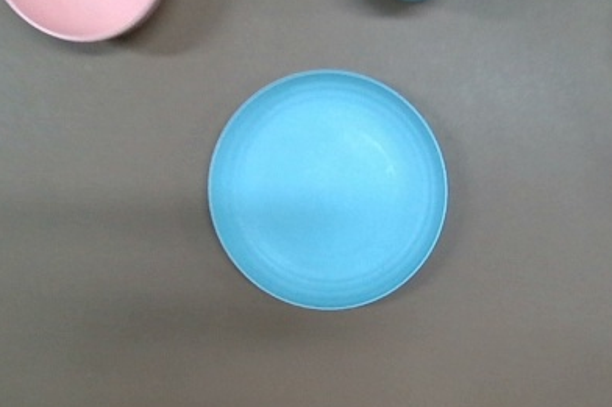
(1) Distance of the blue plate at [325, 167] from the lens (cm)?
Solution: 52.1 centimetres
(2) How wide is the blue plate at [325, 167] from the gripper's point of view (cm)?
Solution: 20.2 centimetres
